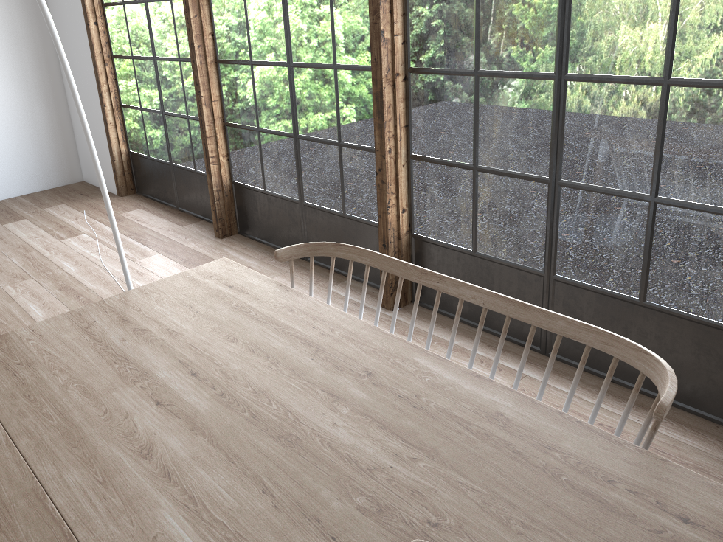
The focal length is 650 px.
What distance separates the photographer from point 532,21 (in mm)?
2618

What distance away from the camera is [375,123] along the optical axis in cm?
323

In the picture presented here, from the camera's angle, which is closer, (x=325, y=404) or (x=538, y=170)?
(x=325, y=404)

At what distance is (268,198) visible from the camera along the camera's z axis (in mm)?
4430

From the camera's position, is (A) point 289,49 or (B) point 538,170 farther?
(A) point 289,49

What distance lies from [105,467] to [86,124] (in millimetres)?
1086

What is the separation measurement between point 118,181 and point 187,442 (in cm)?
505

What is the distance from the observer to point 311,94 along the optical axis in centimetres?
375

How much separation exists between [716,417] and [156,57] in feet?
14.5

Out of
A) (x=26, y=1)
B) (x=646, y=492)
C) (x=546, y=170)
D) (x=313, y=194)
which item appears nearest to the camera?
(x=646, y=492)

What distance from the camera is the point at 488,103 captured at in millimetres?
2891

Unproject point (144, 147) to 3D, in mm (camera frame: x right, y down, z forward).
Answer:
(-1926, -1094, 5643)

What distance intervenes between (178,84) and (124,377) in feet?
12.1

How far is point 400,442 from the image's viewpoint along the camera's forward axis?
4.61 ft

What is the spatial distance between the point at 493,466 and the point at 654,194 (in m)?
1.58

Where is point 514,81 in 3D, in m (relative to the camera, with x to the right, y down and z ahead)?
(0.64, -0.80, 2.76)

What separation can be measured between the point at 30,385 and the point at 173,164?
3.90 m

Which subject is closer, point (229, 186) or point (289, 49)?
point (289, 49)

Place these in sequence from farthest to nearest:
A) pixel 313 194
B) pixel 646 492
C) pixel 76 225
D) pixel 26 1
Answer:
1. pixel 26 1
2. pixel 76 225
3. pixel 313 194
4. pixel 646 492

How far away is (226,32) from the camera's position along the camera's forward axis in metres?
4.19

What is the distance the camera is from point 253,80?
4122mm

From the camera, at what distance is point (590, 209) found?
270 centimetres

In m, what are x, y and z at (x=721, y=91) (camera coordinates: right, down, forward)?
(1.19, -0.60, 2.22)
